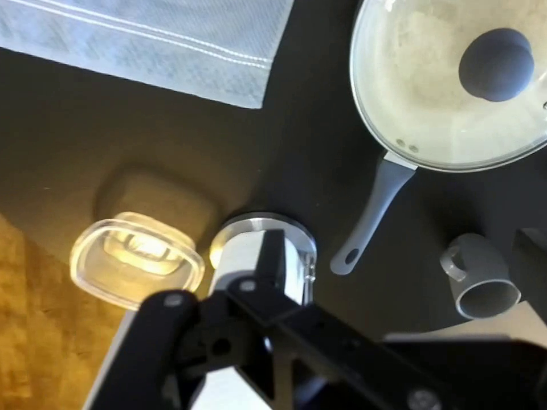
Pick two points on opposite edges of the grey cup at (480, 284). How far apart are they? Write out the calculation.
Physical size ≈ 11.9 cm
Edge pixels: (458, 237), (496, 315)
Size in pixels = √((496 - 458)² + (315 - 237)²) = 87 px
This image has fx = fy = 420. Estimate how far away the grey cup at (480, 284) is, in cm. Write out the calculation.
Distance = focal length × physical size / size in pixels = 420 × 11.9 / 87 = 57.4 cm
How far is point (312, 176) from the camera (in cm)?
56.4
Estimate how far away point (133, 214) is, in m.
0.59
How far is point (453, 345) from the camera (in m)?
0.10
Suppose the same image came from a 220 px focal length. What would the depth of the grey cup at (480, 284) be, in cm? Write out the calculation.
Distance = focal length × physical size / size in pixels = 220 × 11.9 / 87 = 30.1 cm
